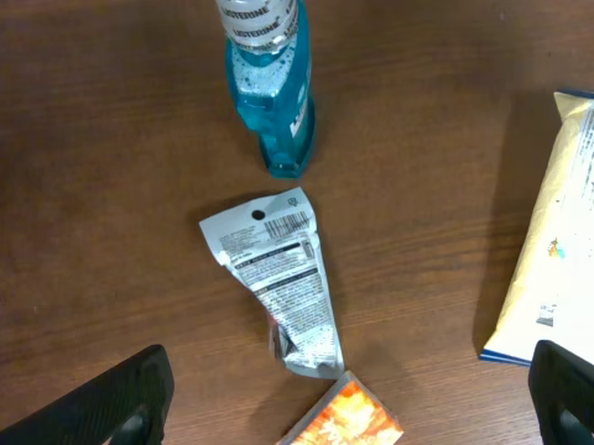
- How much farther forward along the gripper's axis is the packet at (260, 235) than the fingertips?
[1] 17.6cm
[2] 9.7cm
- 1
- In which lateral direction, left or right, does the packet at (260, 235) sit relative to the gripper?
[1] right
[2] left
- 2
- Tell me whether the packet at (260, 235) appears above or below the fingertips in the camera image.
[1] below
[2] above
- 2
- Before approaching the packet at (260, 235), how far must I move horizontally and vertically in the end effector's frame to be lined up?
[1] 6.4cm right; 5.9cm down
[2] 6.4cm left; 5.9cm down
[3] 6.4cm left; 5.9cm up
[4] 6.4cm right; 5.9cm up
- 2
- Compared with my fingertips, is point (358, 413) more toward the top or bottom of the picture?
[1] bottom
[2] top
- 1
